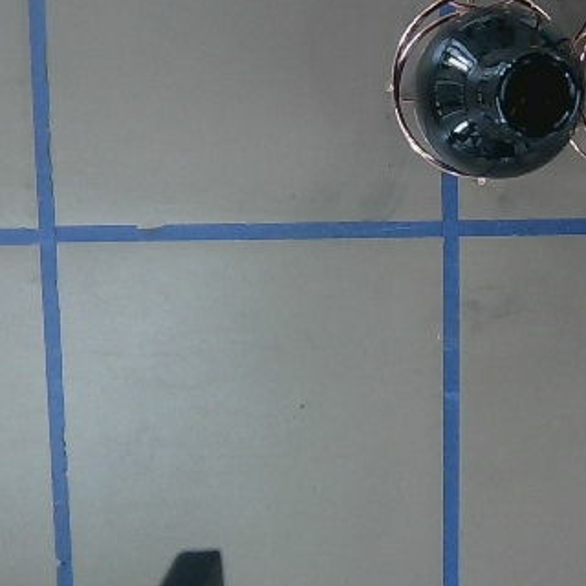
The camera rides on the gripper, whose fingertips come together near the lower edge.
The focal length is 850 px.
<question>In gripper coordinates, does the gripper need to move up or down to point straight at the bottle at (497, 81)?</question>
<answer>Up</answer>
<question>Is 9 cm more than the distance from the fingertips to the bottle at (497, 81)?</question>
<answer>No</answer>
